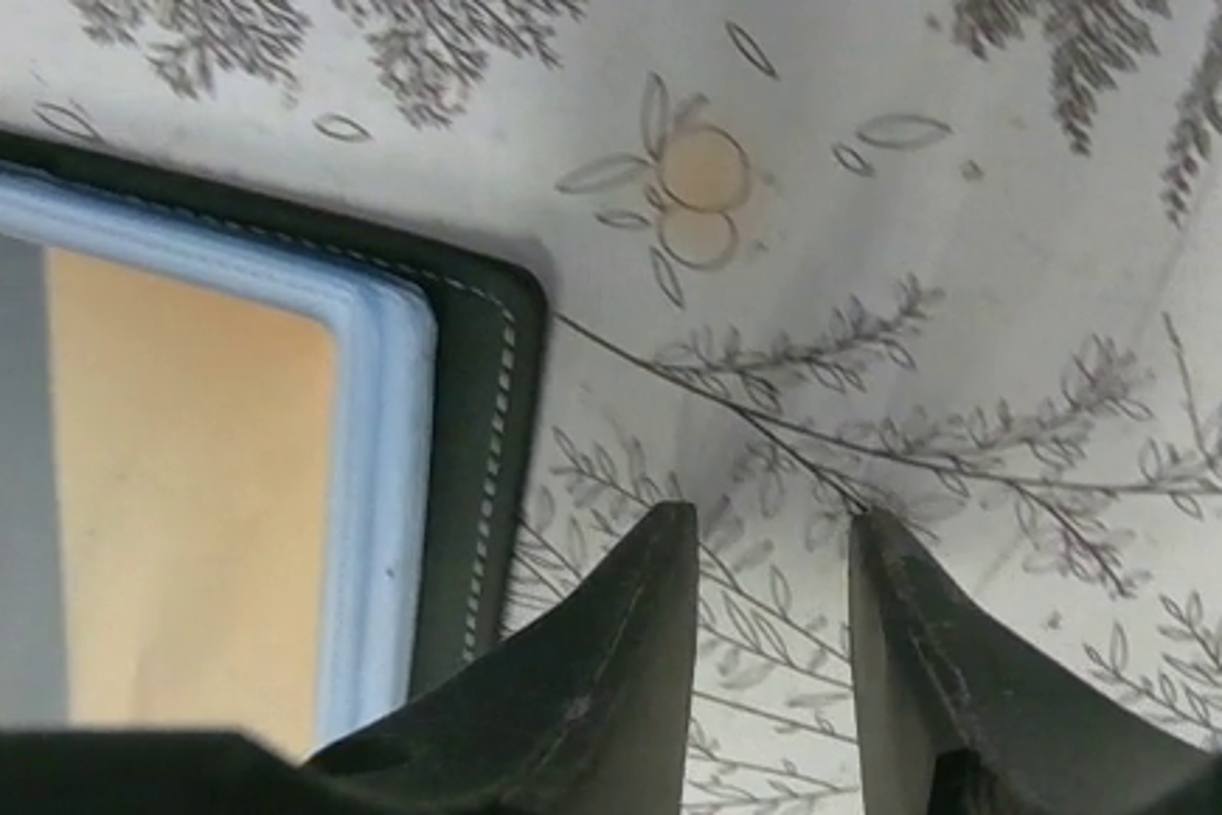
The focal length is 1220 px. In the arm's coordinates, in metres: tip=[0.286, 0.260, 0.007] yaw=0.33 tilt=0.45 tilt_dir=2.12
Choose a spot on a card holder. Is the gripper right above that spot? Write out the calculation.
Card holder: at (116, 400)
Where the gripper would land: (774, 522)
Offset right in the picture: about -0.077 m
Offset up in the picture: about 0.018 m
Picture right, in the arm's axes = (cos(yaw), sin(yaw)) = (cos(0.33), sin(0.33)) = (0.946, 0.324)
Picture up, in the arm's axes = (-sin(yaw), cos(yaw)) = (-0.324, 0.946)
Move = offset right * picture right + offset up * picture up = -0.077 * (0.946, 0.324) + 0.018 * (-0.324, 0.946) = (-0.079, -0.008) m
Goal = tip + move = (0.286, 0.260) + (-0.079, -0.008) = (0.207, 0.252) m
Length of the move = sqrt((-0.079)^2 + (-0.008)^2) = 0.079 m
Lined up (within 0.02 m)? 0.079 >= 0.02, so no
